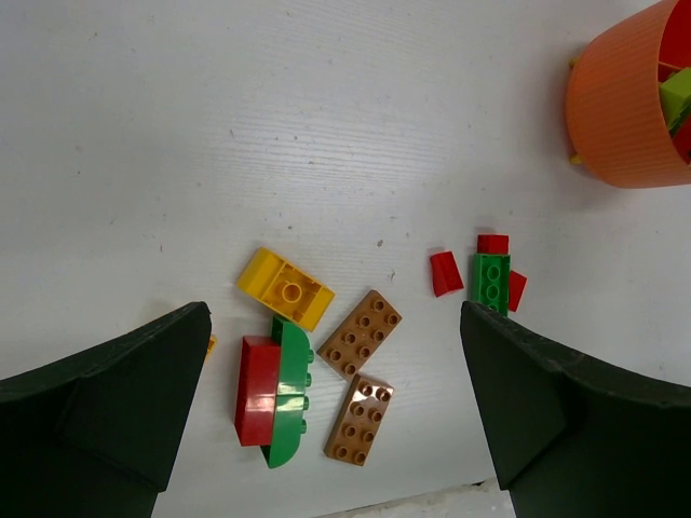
Between the spot at (381,117) and the spot at (550,336), the one lying at greater depth is the spot at (550,336).
The spot at (32,177) sits 9.4 inches from the camera.
Of the two, the spot at (57,495) and the spot at (19,222), the farther is the spot at (19,222).
The range from the camera to the spot at (58,28) is 9.5 inches.
The spot at (241,223) appears at a camera distance of 11.2 inches.
